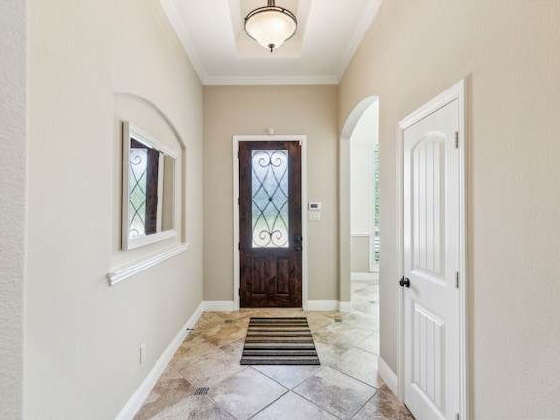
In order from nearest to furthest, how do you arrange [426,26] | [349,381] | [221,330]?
[426,26], [349,381], [221,330]

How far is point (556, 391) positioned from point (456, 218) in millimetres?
744

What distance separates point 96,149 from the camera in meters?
1.38

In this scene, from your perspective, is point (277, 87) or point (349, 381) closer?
point (349, 381)

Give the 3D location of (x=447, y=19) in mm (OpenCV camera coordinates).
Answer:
(891, -1020, 1486)

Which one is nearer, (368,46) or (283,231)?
(368,46)

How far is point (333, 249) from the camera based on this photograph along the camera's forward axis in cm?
379

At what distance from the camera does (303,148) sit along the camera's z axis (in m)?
3.73

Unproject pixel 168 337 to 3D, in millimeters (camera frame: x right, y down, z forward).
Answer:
(-1015, 1164, 2435)

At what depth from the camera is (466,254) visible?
136 cm

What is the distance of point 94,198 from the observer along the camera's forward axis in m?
1.37

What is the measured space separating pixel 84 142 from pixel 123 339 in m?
1.20

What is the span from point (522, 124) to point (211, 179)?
10.7 feet

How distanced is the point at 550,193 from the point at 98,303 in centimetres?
201

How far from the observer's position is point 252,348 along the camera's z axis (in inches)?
106

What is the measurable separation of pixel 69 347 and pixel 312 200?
301 centimetres

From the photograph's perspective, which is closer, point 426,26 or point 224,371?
point 426,26

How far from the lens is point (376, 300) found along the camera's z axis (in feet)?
13.7

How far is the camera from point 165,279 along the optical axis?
238 centimetres

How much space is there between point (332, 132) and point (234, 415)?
3296mm

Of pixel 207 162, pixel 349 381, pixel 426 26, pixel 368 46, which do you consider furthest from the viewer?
pixel 207 162

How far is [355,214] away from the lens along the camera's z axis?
17.6ft

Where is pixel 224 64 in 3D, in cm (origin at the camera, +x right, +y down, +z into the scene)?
(-69, -181, 336)
